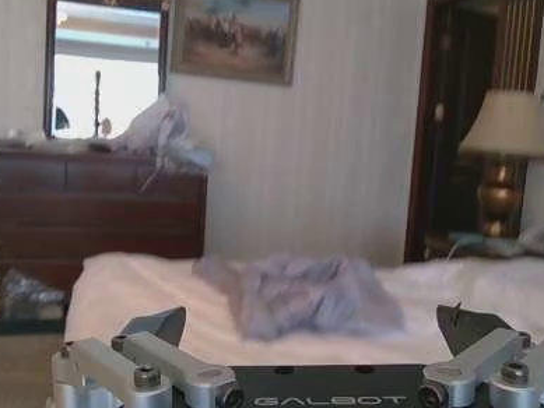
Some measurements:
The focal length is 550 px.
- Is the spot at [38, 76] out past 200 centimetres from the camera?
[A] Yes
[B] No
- [A]
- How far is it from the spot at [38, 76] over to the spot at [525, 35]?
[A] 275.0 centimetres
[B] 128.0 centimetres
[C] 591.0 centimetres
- [A]
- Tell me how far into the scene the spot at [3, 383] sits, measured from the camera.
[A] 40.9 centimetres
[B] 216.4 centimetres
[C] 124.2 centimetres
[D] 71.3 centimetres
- [B]
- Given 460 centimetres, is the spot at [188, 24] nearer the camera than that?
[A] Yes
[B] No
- [A]
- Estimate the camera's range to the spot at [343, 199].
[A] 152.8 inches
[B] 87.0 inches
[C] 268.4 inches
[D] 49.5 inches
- [A]
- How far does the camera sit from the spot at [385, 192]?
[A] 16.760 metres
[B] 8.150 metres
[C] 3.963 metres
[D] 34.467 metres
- [C]
